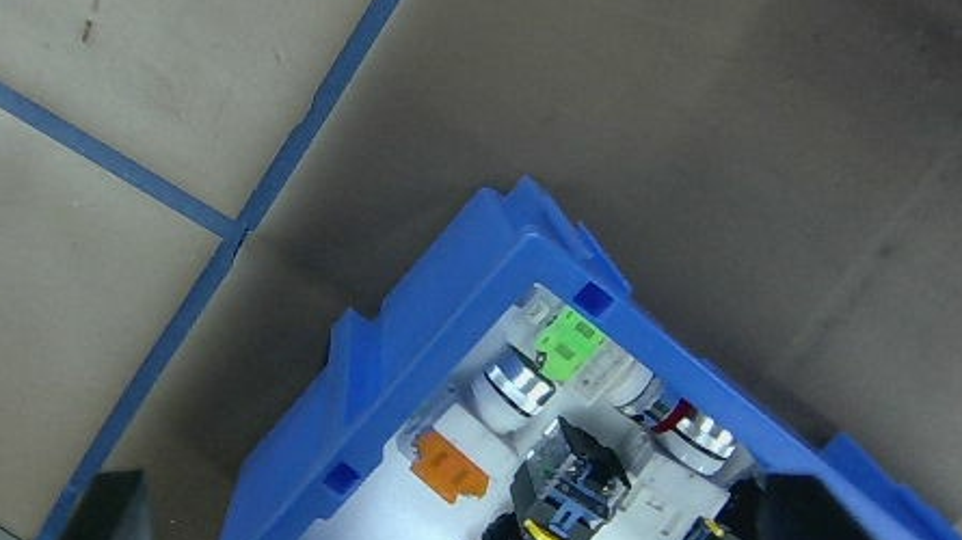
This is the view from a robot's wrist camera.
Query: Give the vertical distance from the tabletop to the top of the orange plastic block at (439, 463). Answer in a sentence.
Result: The top of the orange plastic block at (439, 463) is 2.5 in above the tabletop.
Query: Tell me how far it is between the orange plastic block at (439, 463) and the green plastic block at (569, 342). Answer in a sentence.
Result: In the real scene, the orange plastic block at (439, 463) and the green plastic block at (569, 342) are separated by 2.8 in, point to point.
